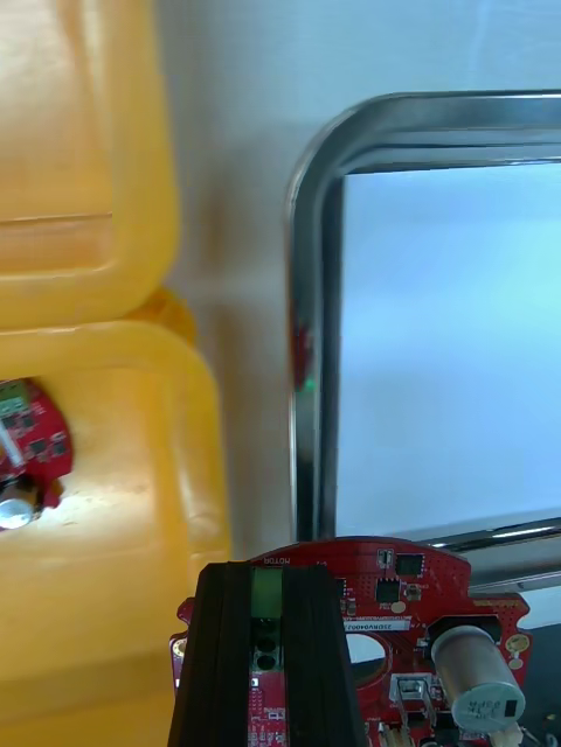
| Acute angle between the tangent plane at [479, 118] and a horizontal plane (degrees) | 17 |
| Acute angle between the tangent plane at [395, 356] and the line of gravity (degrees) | 89 |
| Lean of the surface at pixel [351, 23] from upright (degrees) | 90 |
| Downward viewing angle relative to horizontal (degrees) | 62 |
